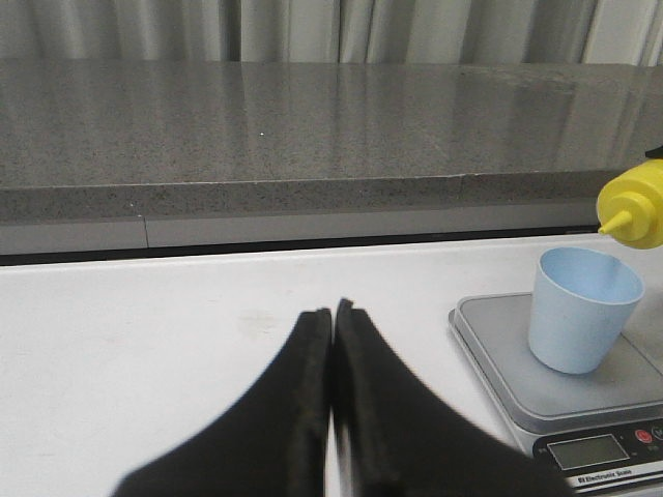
(1) between the point at (346, 380) and the point at (80, 351) which is further from camera
Solution: The point at (80, 351)
(2) Quick one: depth of the point at (266, 397) (meters)? Round it.
Solution: 0.08 m
(3) Next: depth of the point at (591, 66) minus depth of the point at (500, 222). In meters, please. Round it.
Solution: 0.52 m
(4) Give me the range from the camera to the point at (79, 251). In meters, please. Round it.
Solution: 0.59 m
